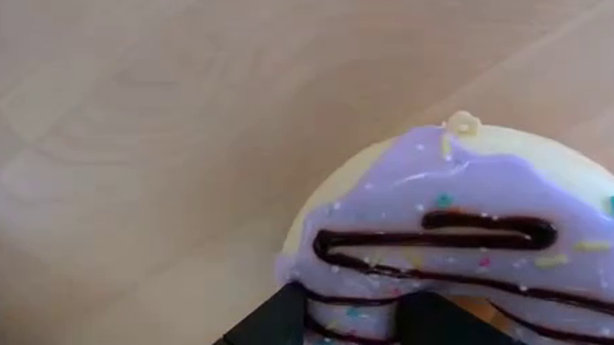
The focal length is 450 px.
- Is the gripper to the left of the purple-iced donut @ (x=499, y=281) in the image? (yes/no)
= yes
